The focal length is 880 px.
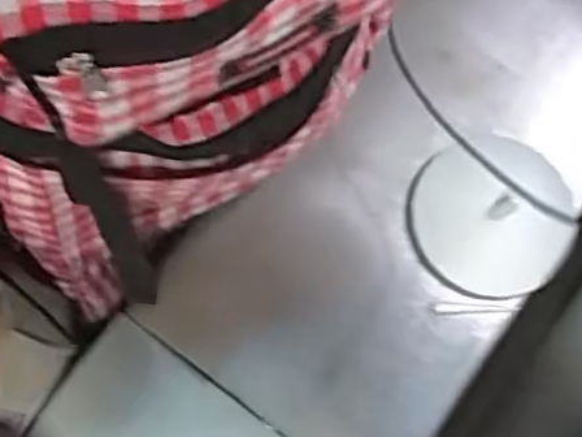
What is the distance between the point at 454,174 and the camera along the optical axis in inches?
27.36

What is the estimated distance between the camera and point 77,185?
1.454 feet

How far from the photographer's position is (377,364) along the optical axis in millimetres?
681

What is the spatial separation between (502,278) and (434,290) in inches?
2.00

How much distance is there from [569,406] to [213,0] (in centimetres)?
47.1

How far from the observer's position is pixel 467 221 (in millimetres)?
688

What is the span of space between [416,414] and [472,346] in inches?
2.66

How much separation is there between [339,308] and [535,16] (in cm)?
29.4

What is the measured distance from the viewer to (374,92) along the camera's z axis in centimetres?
71.6

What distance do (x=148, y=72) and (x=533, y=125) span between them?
0.494m

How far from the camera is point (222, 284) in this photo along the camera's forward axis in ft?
2.253

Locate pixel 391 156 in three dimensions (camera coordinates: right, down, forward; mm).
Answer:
(79, -49, 709)

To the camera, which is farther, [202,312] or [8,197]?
[202,312]

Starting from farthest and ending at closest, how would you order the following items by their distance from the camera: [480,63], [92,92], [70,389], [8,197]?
[480,63] → [70,389] → [8,197] → [92,92]

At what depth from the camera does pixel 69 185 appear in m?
0.444

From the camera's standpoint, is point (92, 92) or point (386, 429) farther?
point (386, 429)

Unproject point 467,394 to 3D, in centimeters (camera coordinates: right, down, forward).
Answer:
(13.3, 13.4, 68.5)

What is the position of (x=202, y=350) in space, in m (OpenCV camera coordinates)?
(-0.069, 0.101, 0.672)

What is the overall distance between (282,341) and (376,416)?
89mm

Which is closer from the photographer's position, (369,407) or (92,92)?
(92,92)

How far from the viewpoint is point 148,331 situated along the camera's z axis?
0.669 metres

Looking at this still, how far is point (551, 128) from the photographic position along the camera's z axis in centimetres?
72.7

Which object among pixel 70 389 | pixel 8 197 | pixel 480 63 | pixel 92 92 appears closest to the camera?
pixel 92 92
